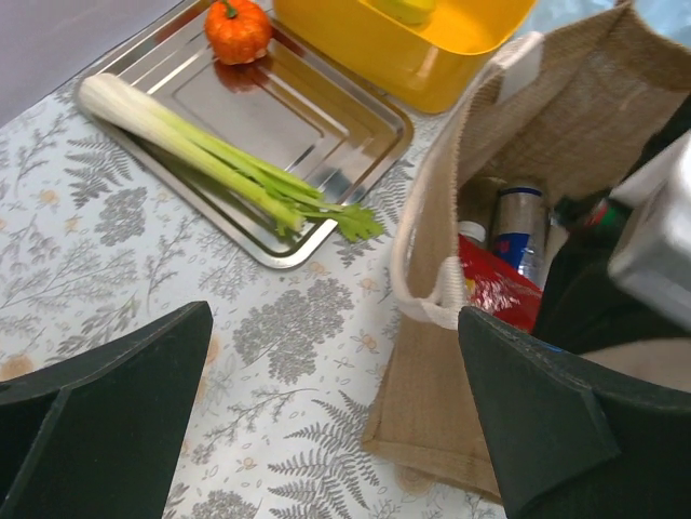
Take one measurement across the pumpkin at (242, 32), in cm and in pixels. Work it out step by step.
Physical size ≈ 7.6 cm
Edges: (205, 32), (270, 32)
Size in pixels = 270 - 205 = 65 px
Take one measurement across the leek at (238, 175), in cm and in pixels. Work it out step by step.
Physical size ≈ 34.3 cm
Edges: (79, 92), (357, 238)
Size in pixels = √((357 - 79)² + (238 - 92)²) = 314 px
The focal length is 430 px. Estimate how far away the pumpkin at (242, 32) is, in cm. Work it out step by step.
Depth = focal length · physical size / size in pixels = 430 · 7.6 / 65 = 50.3 cm
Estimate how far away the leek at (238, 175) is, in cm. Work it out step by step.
Depth = focal length · physical size / size in pixels = 430 · 34.3 / 314 = 47.0 cm
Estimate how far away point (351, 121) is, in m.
0.52
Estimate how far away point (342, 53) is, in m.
0.52
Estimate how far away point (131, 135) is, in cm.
48.1
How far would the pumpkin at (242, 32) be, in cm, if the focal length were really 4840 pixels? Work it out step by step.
Depth = focal length · physical size / size in pixels = 4840 · 7.6 / 65 = 565.9 cm
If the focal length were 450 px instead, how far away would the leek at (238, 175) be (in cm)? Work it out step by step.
Depth = focal length · physical size / size in pixels = 450 · 34.3 / 314 = 49.2 cm
